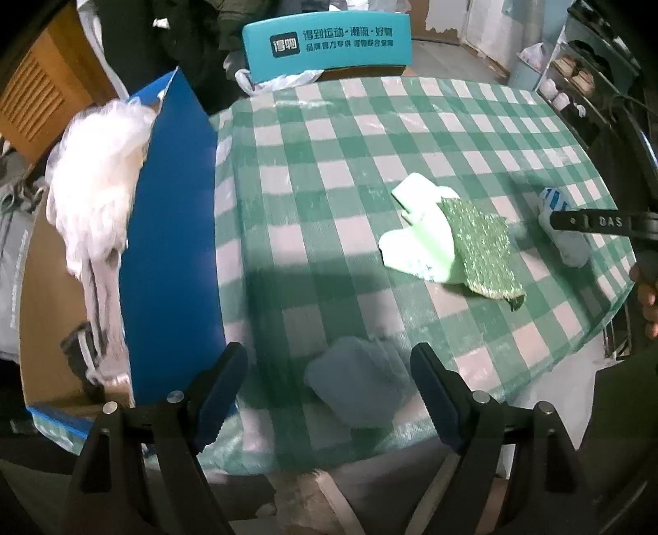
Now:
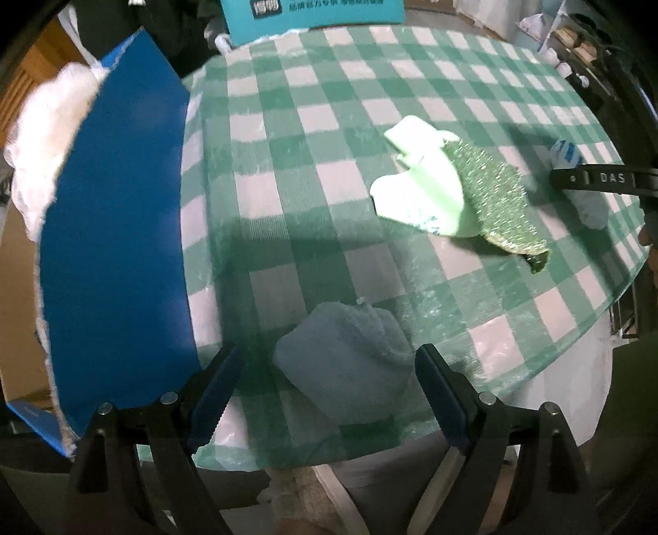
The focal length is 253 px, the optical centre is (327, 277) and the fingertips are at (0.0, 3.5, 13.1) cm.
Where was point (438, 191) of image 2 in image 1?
[434, 245]
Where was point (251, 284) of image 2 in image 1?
[283, 320]
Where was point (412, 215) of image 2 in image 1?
[412, 265]
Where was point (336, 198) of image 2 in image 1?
[351, 250]
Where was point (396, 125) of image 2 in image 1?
[402, 182]
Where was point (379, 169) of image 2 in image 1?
[387, 225]
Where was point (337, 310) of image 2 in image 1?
[354, 343]
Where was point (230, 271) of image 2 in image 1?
[265, 309]
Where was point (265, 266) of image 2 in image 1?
[294, 306]
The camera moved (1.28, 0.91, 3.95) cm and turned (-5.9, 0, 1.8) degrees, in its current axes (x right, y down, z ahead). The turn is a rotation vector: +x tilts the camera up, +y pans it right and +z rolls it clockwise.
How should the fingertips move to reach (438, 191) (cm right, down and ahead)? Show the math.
In image 1: (434, 245)
Lens distortion: too large to triangulate
Depth ≈ 15.5 cm
Right of the camera ≈ 7.6 cm
Down from the camera ≈ -5.9 cm
From the fingertips = (right, down, depth) - fingertips = (7.6, -5.9, 15.5) - (0.0, 3.5, 13.1) = (7.6, -9.4, 2.4) cm
If I closed now, would that point be between the fingertips? no
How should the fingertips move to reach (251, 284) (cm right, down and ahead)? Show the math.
In image 1: (283, 320)
Lens distortion: small
Corrected for the turn = (283, 320) rotated by (5.9, 0, -1.8) degrees = (284, 295)
Disparity in x = 284 - 251 = 33 px
Pixels from centre = 284 - 327 = -43 px
Depth = (focal length * move right - pixels from centre * move ahead) / disparity = (253 * 1.28 - (-43) * 3.95) / 33 = (323.84 - (-169.85)) / 33 = 493.69 / 33 = 15.0 cm
Right of the camera = (x - centre x) * depth / focal length = (251 - 327) * 15.0 / 253 = -4.5 cm
Down from the camera = (y - centre y) * depth / focal length = (284 - 277) * 15.0 / 253 = 0.4 cm
From the fingertips = (right, down, depth) - fingertips = (-4.5, 0.4, 15.0) - (0.0, 3.5, 13.1) = (-4.5, -3.1, 1.9) cm
If I closed now, would that point be between the fingertips? no
